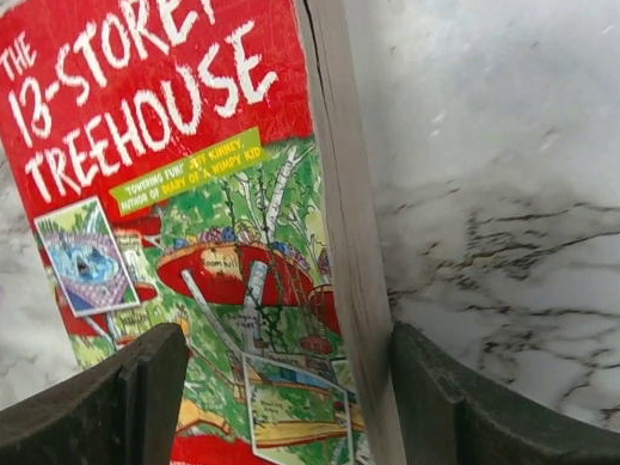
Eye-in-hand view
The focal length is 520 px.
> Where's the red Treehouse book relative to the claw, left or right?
left
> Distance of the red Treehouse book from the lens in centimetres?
13.8
